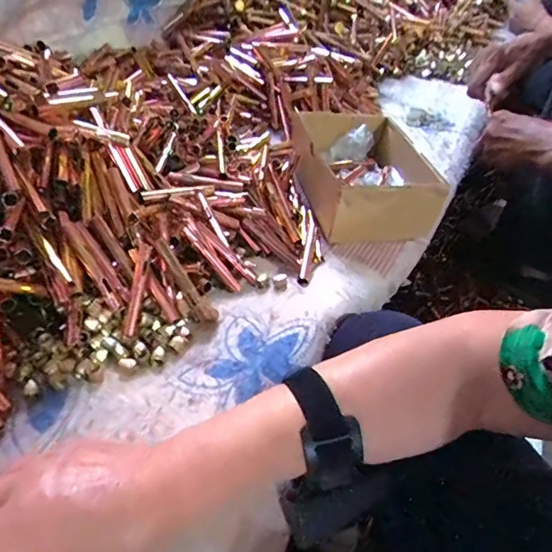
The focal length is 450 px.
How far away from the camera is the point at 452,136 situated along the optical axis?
718 millimetres

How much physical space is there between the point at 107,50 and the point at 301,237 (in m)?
0.47

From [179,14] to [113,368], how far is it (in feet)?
2.35

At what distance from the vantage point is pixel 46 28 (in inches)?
24.69

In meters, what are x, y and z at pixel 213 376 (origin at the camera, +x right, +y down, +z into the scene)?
(-0.050, 0.081, 0.365)

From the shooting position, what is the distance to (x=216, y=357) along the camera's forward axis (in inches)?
14.96

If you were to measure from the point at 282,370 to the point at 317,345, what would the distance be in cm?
3.8

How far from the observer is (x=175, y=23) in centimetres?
82.2

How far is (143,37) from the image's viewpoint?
80.1 centimetres

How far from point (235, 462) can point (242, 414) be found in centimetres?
2.8

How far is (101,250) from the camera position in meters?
0.40

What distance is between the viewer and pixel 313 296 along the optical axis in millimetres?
426

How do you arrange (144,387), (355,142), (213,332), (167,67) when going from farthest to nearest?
(167,67), (355,142), (213,332), (144,387)

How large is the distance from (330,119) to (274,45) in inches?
8.64

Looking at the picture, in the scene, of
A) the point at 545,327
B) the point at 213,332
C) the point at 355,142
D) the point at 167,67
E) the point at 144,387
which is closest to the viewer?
the point at 545,327

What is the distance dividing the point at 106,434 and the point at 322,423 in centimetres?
16.1

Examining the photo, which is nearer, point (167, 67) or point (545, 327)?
point (545, 327)

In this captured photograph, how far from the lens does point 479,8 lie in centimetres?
103.6

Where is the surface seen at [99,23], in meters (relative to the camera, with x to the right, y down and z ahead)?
(-0.278, -0.399, 0.712)

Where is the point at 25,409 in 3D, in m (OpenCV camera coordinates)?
(-0.192, 0.102, 0.347)

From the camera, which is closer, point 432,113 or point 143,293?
point 143,293

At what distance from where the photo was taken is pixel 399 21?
87.1 cm
